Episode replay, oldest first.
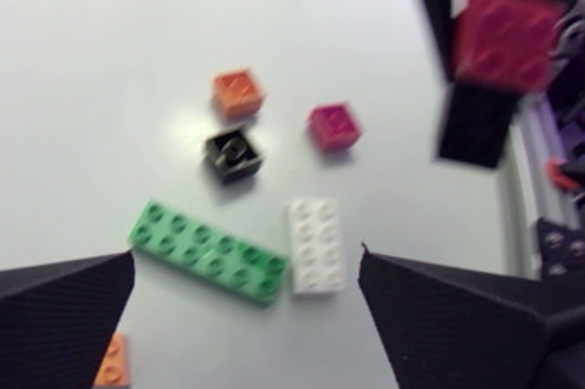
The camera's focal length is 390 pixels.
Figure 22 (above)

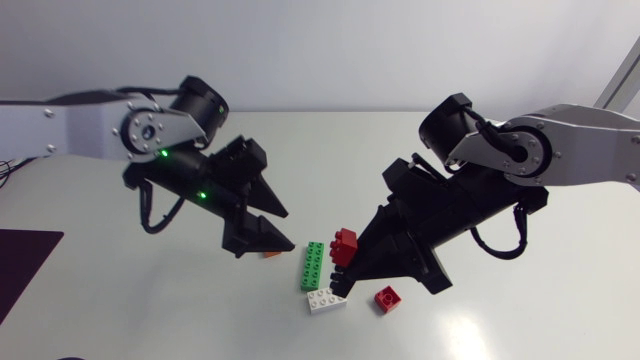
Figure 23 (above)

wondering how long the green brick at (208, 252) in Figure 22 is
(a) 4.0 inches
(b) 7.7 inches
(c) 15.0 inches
a
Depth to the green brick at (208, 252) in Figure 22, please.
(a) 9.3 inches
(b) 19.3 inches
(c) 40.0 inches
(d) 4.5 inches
a
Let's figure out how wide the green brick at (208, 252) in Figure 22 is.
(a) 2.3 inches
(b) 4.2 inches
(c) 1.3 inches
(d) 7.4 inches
c
